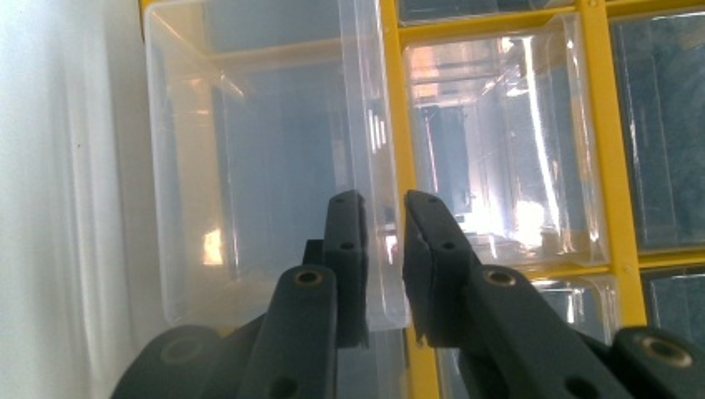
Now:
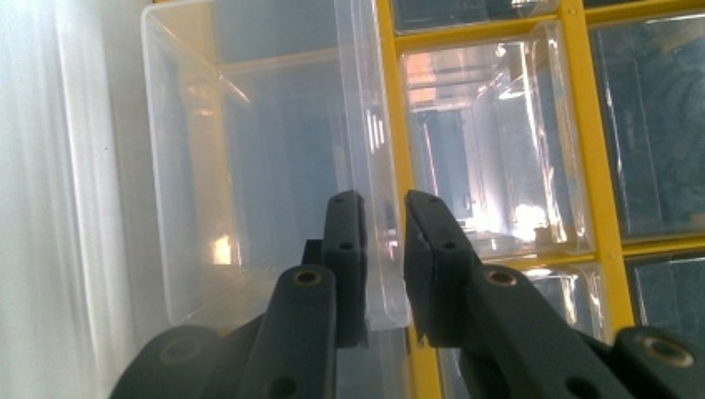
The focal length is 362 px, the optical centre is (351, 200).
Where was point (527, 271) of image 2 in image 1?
[536, 283]
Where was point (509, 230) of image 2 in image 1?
[513, 234]
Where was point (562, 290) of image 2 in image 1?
[572, 304]
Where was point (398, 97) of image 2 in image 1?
[401, 92]
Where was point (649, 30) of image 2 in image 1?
[675, 25]
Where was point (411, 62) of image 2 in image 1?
[415, 55]
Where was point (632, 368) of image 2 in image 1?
on the gripper
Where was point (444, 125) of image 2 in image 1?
[446, 122]
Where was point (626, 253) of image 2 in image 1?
[642, 266]
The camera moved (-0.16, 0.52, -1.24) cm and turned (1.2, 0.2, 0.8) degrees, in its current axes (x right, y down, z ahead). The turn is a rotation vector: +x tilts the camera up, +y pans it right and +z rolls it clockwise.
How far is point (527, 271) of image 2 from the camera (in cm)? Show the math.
In image 1: (536, 283)
Lens distortion: small
Corrected for the turn = (536, 283) rotated by (-1.2, -0.2, -0.8) degrees = (537, 288)
Parallax in y = 288 − 271 = 17 px
Pixels from centre = 288 − 200 = 88 px
Depth = (focal length × move down − pixels from centre × move ahead) ÷ parallax = (362 × 0.52 − 88 × (-1.24)) ÷ 17 = (188.24 − (-109.12)) ÷ 17 = 297.36 ÷ 17 = 17.5 cm
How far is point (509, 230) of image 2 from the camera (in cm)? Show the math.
In image 1: (513, 234)
Lens distortion: small
Corrected for the turn = (513, 234) rotated by (-1.2, -0.2, -0.8) degrees = (512, 239)
Parallax in y = 239 − 230 = 9 px, too small to triangulate
Depth ≈ 19.2 cm
